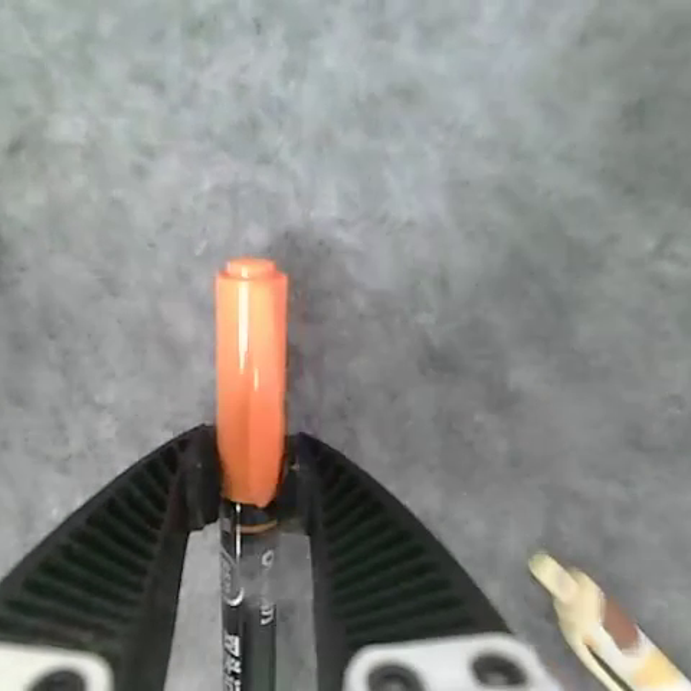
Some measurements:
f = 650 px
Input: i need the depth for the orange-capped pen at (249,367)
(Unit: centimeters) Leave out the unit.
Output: 10.7
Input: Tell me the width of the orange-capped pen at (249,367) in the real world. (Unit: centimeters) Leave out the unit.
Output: 1.2
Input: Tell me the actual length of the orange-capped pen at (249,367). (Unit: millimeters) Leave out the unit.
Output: 43
